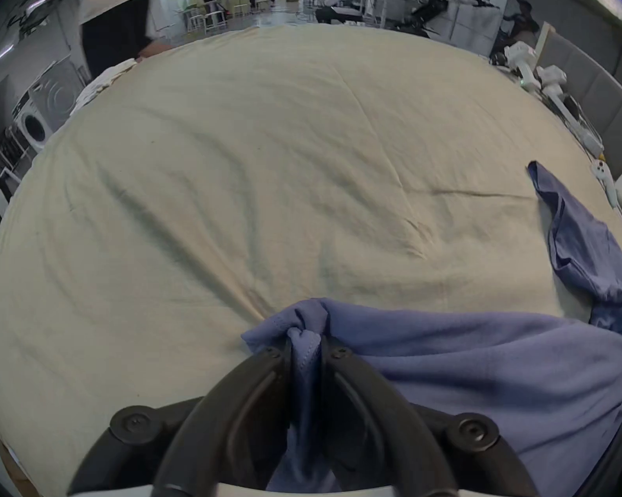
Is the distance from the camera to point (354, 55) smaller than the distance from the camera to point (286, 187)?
Nope
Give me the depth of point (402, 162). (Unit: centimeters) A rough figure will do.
~15 centimetres
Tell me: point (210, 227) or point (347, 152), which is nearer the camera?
Point (210, 227)
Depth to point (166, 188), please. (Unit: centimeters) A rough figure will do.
~14 centimetres
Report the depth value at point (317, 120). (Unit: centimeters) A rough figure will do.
~17 centimetres
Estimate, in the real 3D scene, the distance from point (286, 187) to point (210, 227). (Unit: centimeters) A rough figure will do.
~5 centimetres
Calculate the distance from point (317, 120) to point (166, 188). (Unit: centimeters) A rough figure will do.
~13 centimetres
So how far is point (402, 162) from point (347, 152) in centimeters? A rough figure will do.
~4 centimetres
